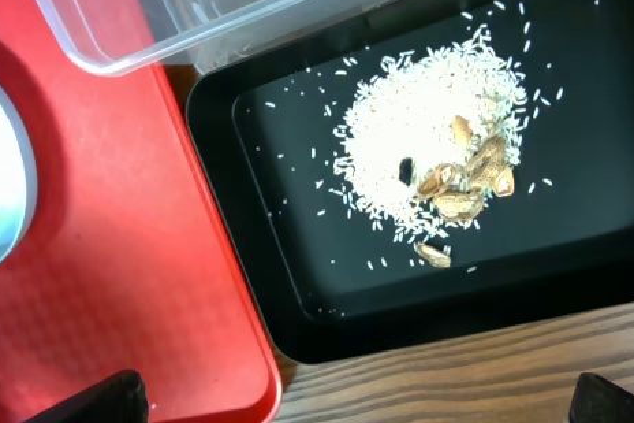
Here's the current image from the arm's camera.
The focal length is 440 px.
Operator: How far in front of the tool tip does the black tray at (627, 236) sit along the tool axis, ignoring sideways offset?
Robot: 0.172m.
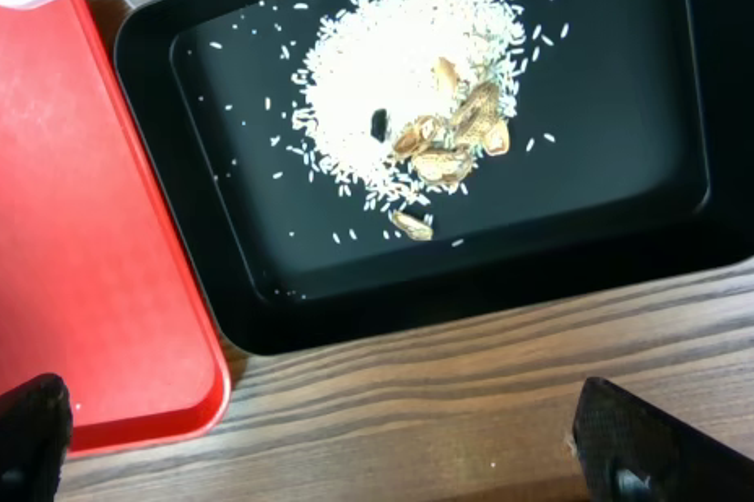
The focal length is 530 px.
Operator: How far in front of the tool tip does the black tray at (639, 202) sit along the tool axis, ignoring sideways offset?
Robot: 0.173m.
